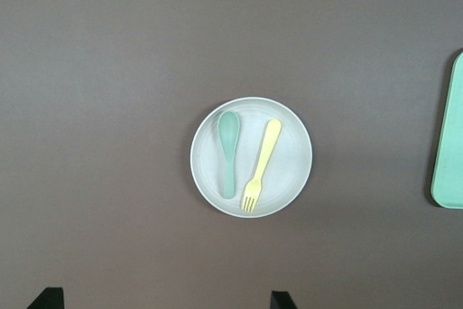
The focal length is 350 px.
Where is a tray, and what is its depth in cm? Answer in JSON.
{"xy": [457, 130], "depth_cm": 57.5}
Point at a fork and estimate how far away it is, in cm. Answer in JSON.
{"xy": [261, 165], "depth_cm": 58.8}
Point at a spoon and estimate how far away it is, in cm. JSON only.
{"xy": [229, 152], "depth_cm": 58.2}
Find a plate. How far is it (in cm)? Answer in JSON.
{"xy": [291, 152], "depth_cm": 58.9}
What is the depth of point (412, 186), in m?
0.60
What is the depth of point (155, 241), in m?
0.62
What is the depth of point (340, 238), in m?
0.62
